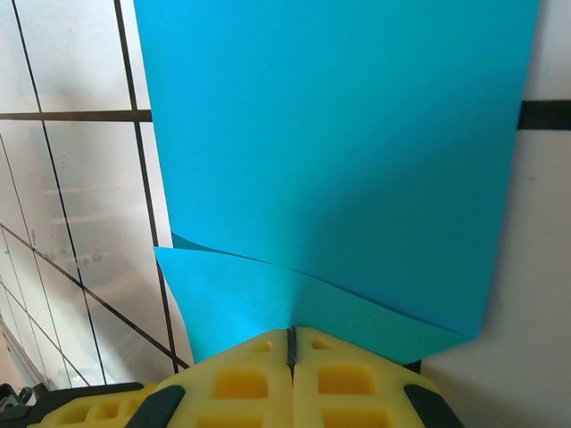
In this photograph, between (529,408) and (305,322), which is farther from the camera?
(305,322)

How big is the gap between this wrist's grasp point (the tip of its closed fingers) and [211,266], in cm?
3.7

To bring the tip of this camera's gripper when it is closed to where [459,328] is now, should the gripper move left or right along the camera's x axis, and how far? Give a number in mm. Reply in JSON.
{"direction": "right", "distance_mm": 30}

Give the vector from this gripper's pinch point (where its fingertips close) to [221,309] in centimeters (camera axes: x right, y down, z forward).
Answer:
(-2.3, -0.5, 2.1)

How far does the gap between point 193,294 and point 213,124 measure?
0.06m

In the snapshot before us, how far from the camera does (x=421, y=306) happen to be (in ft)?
0.22

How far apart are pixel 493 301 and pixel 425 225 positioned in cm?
1.7

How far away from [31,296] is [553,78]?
0.41 m

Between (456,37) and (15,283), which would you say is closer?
(456,37)

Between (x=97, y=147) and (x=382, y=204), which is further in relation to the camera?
(x=97, y=147)

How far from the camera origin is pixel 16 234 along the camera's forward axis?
30.1cm

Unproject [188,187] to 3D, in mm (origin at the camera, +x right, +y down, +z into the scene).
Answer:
(-30, -9, 109)

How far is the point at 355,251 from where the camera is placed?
2.92 inches

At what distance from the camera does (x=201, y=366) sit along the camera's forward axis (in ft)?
0.23

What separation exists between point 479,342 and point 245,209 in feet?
0.20

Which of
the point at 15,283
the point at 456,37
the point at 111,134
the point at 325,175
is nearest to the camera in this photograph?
the point at 456,37

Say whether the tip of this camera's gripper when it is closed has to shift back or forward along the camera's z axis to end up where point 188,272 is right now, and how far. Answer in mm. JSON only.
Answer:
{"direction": "forward", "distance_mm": 28}

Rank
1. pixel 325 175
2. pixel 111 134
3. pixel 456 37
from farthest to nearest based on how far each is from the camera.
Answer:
pixel 111 134 > pixel 325 175 > pixel 456 37

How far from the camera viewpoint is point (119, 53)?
0.12 meters

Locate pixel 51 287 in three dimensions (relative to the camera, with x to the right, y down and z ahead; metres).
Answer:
(-0.181, 0.054, 0.270)

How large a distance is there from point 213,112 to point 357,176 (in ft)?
0.14

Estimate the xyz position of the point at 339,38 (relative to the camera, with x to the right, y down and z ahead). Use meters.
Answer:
(0.010, -0.032, 0.064)

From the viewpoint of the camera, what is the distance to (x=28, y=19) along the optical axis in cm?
15.9

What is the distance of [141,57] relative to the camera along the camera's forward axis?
10.8cm

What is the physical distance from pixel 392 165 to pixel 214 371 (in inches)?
2.05

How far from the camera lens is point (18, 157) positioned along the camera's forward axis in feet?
0.76

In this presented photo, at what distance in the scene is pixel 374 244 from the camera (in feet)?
0.23
